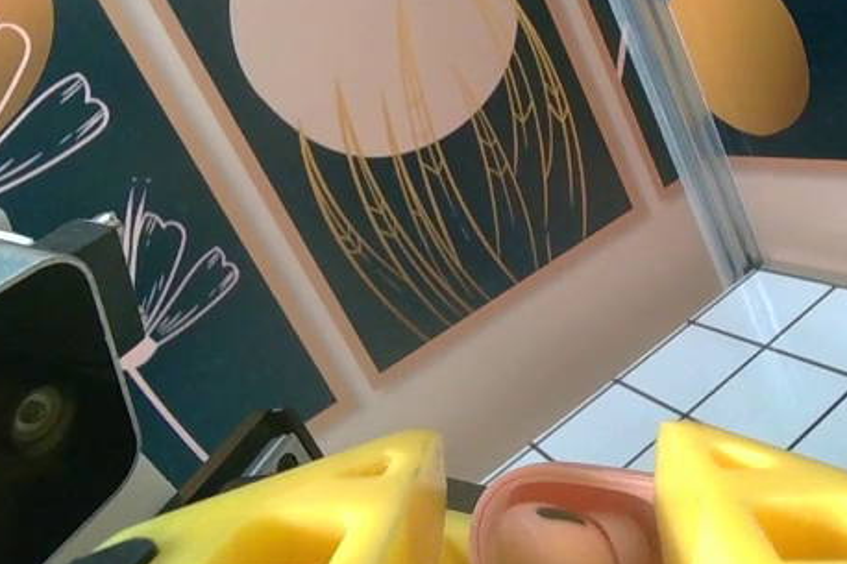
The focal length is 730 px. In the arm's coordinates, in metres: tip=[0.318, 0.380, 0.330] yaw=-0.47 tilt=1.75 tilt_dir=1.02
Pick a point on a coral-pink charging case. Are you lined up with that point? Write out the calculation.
Coral-pink charging case: at (587, 490)
Where the gripper would land, going straight down: (569, 497)
Gap right in the image ≈ 0.003 m
Gap up in the image ≈ 0.000 m
Image right, in the arm's axes = (cos(yaw), sin(yaw)) = (cos(-0.47), sin(-0.47)) = (0.892, -0.453)
Image up, in the arm's axes = (-sin(yaw), cos(yaw)) = (0.453, 0.892)
Move = gap right × image right + gap up × image up = 0.003 × (0.892, -0.453) + 0.000 × (0.453, 0.892) = (0.003, -0.001) m
New position = tip + move = (0.318, 0.380) + (0.003, -0.001) = (0.321, 0.379) m
Length of the move = √(0.003² + (-0.001)²) = 0.003 m
Lined up (within 0.02 m)? 0.003 < 0.02, so yes
